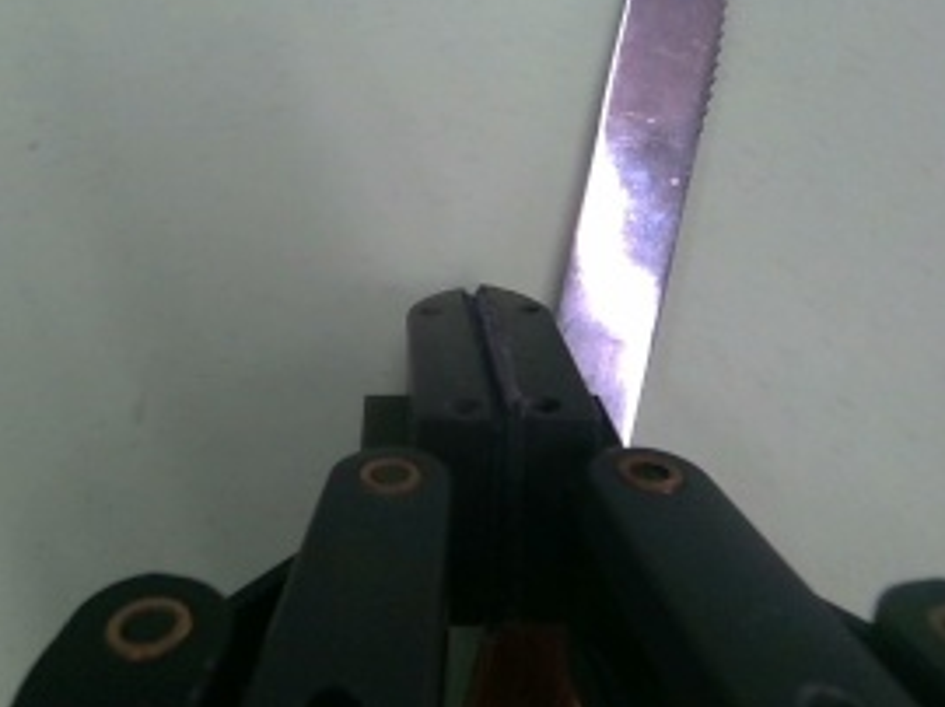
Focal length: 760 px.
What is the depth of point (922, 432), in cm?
10.4
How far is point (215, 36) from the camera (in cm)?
12.4
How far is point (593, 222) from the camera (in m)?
0.113
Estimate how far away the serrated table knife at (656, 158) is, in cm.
11.3
